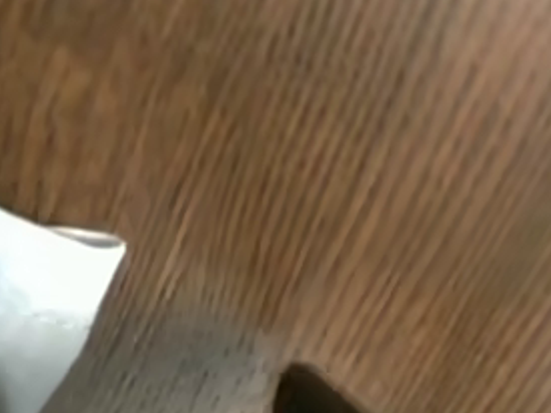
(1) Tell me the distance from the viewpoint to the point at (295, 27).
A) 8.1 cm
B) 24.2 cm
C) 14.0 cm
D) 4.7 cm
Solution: A) 8.1 cm
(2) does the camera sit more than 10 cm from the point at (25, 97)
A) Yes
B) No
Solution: B) No
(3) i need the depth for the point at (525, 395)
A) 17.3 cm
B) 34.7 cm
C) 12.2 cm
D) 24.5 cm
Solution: C) 12.2 cm
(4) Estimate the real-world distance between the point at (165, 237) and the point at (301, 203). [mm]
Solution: 20 mm
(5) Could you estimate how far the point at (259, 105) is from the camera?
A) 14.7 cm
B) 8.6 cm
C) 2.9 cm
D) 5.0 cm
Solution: B) 8.6 cm
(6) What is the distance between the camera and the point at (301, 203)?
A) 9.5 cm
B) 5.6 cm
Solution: A) 9.5 cm
